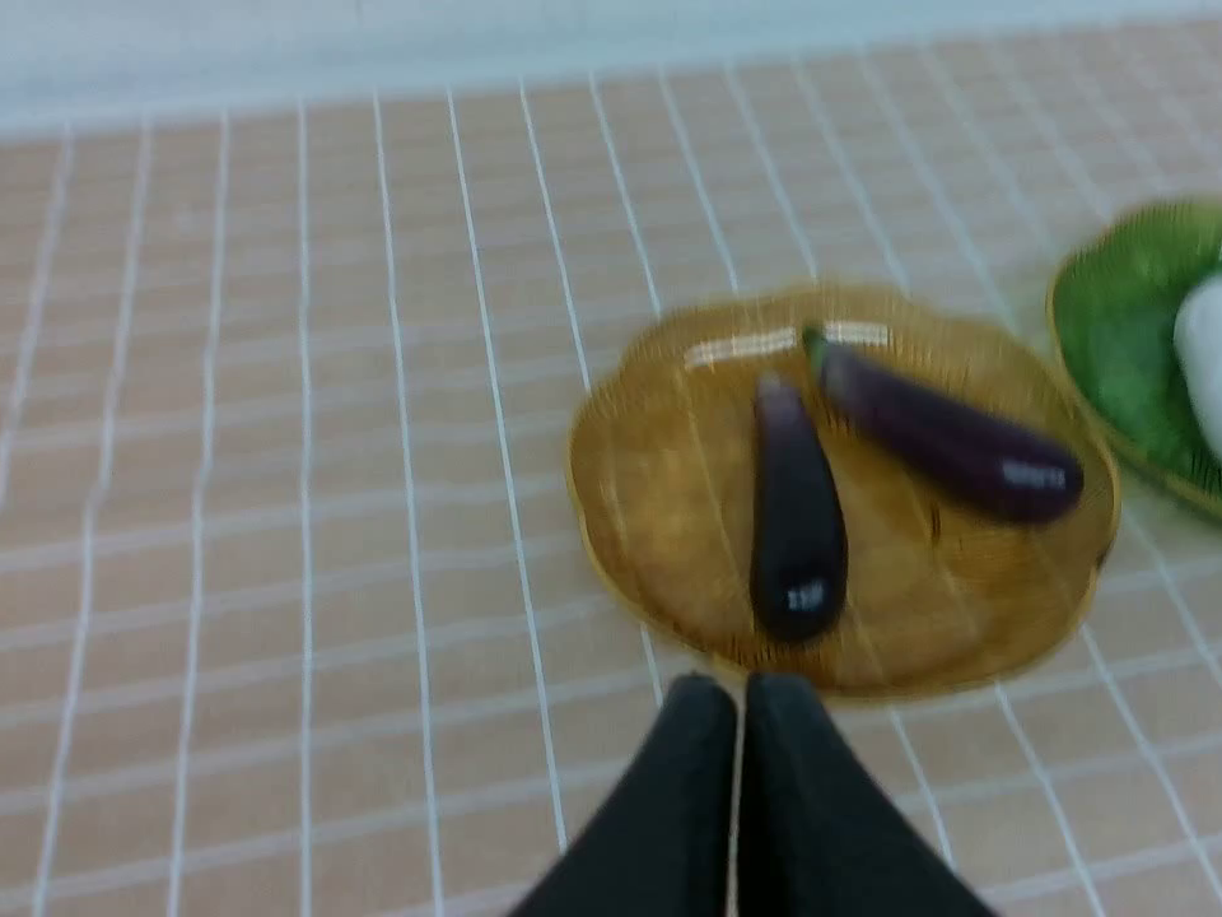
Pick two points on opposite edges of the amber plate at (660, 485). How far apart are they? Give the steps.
Real size ~ 24.1 cm
Opposite edges: (587, 398), (1097, 579)
Size in the image = sqrt((1097 - 587)**2 + (579 - 398)**2) = 541 px
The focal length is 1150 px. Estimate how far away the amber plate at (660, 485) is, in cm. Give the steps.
Depth = focal length * real size / size in the image = 1150 * 24.1 / 541 = 51.2 cm
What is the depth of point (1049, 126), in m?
0.783
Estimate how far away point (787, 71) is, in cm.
81.0
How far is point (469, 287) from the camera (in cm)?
64.7
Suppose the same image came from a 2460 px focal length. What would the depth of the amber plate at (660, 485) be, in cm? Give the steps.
Depth = focal length * real size / size in the image = 2460 * 24.1 / 541 = 109.6 cm
